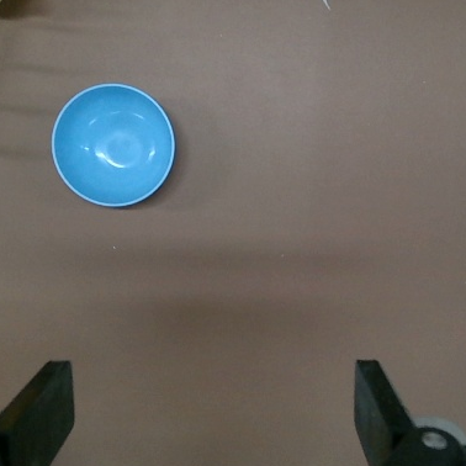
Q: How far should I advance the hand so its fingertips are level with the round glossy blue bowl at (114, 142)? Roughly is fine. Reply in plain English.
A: The remaining forward travel before the fingers are even with the round glossy blue bowl at (114, 142) is 41 cm.
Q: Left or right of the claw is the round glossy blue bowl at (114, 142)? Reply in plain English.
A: To bring the tool in line with the round glossy blue bowl at (114, 142), nudge it left.
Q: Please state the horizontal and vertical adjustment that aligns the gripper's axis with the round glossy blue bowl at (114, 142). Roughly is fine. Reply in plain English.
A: In the end effector's frame, pointing the fingers straight at the round glossy blue bowl at (114, 142) calls for a shift of 15 cm to the left and 8 cm up.
